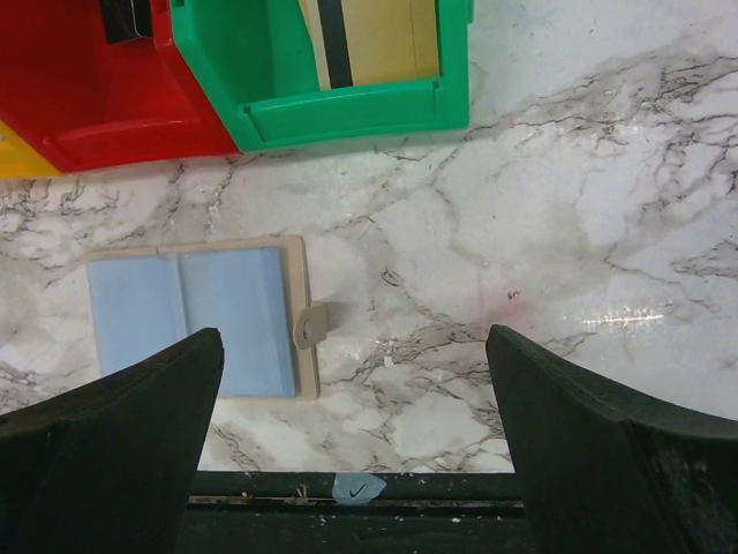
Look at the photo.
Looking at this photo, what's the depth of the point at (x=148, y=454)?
98 mm
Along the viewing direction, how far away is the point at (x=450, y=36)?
179 mm
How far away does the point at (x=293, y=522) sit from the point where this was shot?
309 mm
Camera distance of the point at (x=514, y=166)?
241 mm
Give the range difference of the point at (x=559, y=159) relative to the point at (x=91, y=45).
-45 mm
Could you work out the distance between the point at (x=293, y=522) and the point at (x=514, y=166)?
270 mm
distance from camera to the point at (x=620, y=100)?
225 mm
